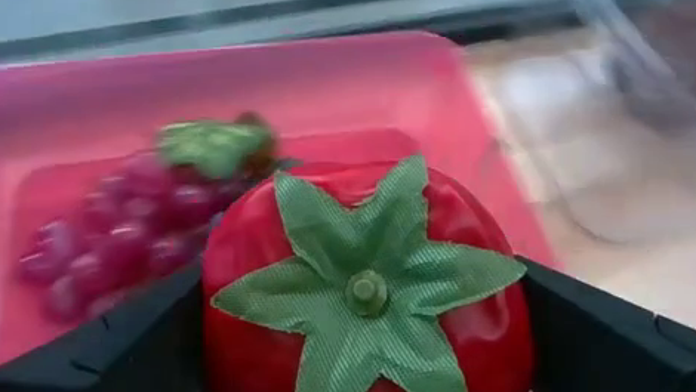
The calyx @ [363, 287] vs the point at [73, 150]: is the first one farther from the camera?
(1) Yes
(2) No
(2)
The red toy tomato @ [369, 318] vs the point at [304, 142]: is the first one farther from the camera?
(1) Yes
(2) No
(2)
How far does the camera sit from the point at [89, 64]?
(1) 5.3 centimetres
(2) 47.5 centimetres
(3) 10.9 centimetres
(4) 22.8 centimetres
(4)
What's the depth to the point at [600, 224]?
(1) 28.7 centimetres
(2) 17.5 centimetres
(1)
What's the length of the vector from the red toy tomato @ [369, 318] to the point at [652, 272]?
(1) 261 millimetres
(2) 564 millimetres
(1)
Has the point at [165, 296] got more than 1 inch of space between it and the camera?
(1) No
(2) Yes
(2)
